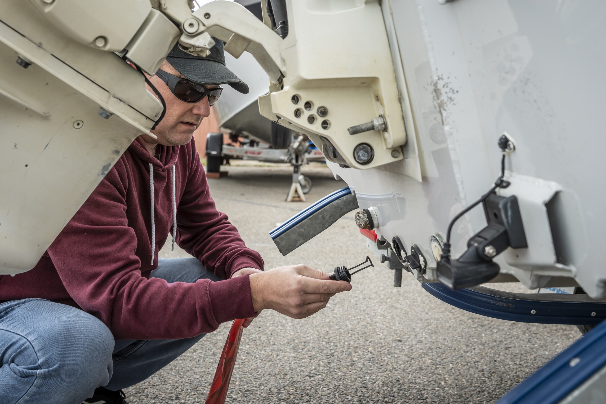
camera to the black cable at (482, 198) distance pls
I need it in metres. Number only.
=> 1.037
distance from camera to the metal bolt at (369, 126)? I need it in metres. Number only.
=> 1.158
I want to know how far the dark sunglasses is from the camera. I need it in metres. Number only.
=> 1.433
what depth is the black baseball cap at
I need it in metres. Number only.
=> 1.443
If I'm looking through this camera, how far away is the white hoodie drawstring at (152, 211)? I need it in metres. Number only.
=> 1.510
Is the point at (559, 135) or is the point at (100, 277) the farther one from the camera?
=> point at (100, 277)
Tell me the distance between the black baseball cap at (206, 67) and the white hoodie drawstring at (152, 211). I need it in metres. Number only.
=> 0.322
Range to the point at (540, 193)? I need it in metres. Number only.
=> 0.988
